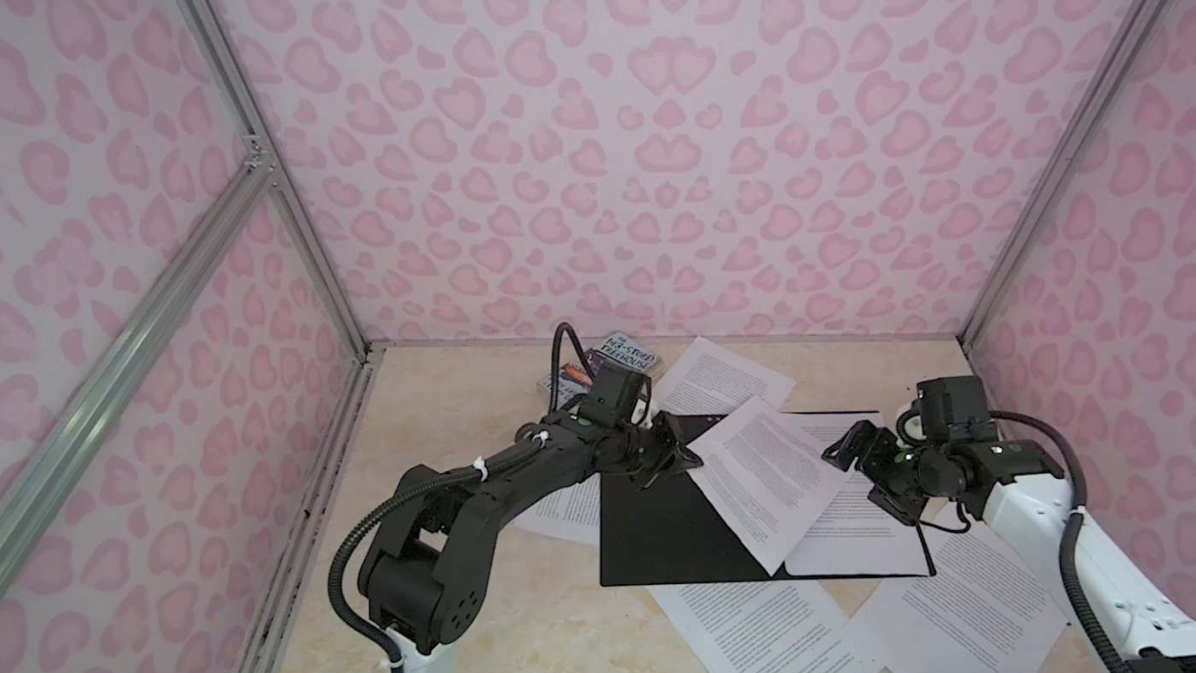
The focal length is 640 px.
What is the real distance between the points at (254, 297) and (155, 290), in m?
0.215
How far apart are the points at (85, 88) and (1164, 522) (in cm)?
136.8
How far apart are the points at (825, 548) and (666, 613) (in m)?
0.259
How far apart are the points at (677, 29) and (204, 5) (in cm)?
59.3
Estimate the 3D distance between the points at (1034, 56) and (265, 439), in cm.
123.9
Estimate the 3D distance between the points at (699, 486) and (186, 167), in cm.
78.2
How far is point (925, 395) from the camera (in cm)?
68.9
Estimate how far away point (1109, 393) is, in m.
0.935
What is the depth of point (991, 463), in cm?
58.4
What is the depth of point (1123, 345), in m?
0.903
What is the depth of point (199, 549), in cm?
83.7
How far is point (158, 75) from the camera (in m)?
0.763
